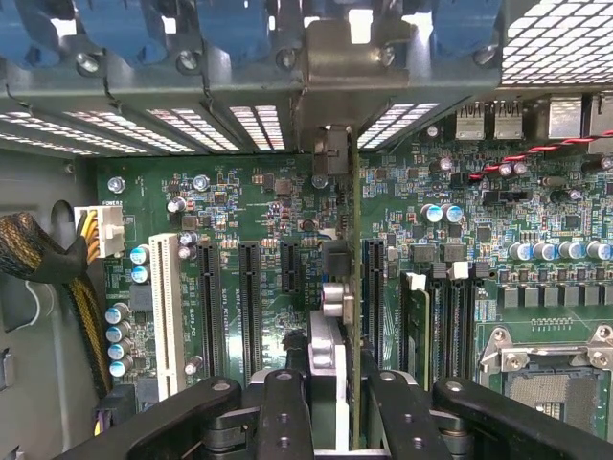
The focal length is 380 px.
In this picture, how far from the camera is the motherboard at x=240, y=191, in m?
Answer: Around 0.188 m
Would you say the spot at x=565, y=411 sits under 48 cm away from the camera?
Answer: Yes
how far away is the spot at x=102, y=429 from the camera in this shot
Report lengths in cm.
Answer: Around 17.0 cm
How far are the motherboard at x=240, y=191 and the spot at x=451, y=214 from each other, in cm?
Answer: Around 10.4 cm
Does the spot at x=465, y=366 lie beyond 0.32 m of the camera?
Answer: No
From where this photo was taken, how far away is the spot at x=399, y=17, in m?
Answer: Around 0.075 m
